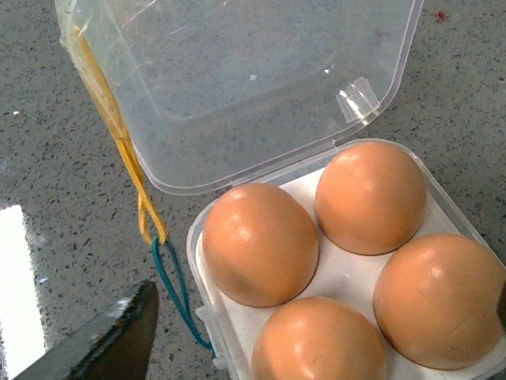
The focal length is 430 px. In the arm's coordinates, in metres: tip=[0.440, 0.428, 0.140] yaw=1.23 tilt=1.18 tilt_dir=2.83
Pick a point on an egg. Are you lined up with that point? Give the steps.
Egg: at (319, 361)
Where the gripper would land if lowered straight down: (318, 334)
Offset right in the picture ~ -0.001 m
Offset up in the picture ~ -0.007 m
Picture right, in the arm's axes = (cos(yaw), sin(yaw)) = (cos(1.23), sin(1.23)) = (0.334, 0.942)
Picture up, in the arm's axes = (-sin(yaw), cos(yaw)) = (-0.942, 0.334)
Move = offset right * picture right + offset up * picture up = -0.001 * (0.334, 0.942) + (-0.007) * (-0.942, 0.334) = (0.006, -0.003) m
Target = tip + move = (0.440, 0.428) + (0.006, -0.003) = (0.446, 0.425) m
Distance to move = sqrt(0.006**2 + (-0.003)**2) = 0.007 m
Lined up (within 0.02 m)? 0.007 < 0.02, so yes
